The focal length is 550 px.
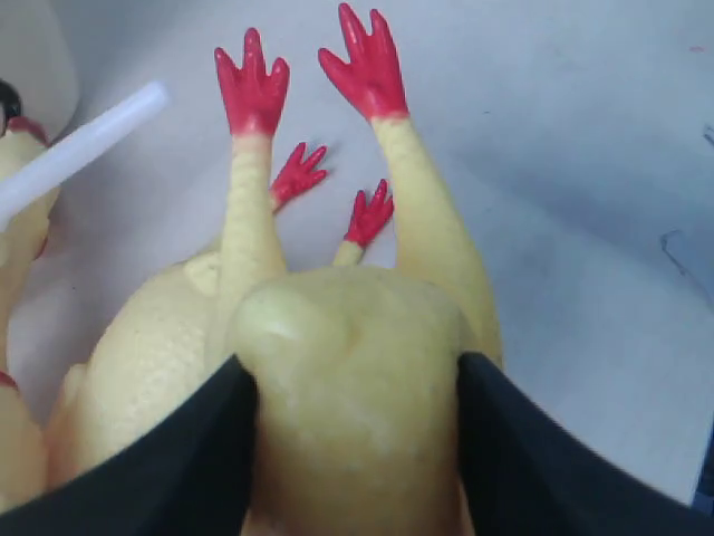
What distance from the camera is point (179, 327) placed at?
0.722ft

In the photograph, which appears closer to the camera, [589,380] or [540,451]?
[540,451]

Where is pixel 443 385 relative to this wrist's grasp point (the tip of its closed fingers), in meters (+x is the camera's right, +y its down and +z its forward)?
(0.015, -0.005, -0.017)

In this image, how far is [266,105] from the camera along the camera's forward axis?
0.194m

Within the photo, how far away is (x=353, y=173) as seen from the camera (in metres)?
0.353

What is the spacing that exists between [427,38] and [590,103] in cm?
12.8

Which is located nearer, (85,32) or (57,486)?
(57,486)

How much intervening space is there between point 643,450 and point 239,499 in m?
0.265

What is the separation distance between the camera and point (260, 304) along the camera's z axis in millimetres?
105

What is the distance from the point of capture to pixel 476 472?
10.1 centimetres

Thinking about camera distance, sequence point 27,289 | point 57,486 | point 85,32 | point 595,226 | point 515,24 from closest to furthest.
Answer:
point 57,486 → point 27,289 → point 595,226 → point 85,32 → point 515,24

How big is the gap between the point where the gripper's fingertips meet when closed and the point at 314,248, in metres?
0.210

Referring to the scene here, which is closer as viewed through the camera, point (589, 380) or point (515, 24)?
point (589, 380)

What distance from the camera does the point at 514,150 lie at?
37.2 centimetres

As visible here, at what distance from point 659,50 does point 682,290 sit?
20.4cm

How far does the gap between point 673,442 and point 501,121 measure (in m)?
0.221

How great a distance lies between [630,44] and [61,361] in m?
0.447

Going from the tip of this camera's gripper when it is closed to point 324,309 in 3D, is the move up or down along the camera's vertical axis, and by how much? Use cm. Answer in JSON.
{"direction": "up", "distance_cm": 1.9}

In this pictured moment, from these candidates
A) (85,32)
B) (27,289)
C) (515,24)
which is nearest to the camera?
(27,289)

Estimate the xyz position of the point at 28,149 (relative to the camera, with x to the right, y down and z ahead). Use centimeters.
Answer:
(-16.8, -4.8, 28.5)

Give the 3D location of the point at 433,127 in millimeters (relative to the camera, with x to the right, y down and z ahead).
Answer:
(53, -78, 376)

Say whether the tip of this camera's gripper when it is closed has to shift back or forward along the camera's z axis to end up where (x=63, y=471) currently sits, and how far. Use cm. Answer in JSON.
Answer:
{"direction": "forward", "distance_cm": 8.9}

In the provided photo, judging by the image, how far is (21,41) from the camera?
0.908ft

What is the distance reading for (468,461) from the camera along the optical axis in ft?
0.345

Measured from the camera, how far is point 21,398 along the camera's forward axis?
21.6 centimetres

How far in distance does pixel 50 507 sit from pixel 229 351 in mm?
49

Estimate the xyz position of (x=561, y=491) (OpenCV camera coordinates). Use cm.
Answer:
(2.5, 3.1, 6.8)
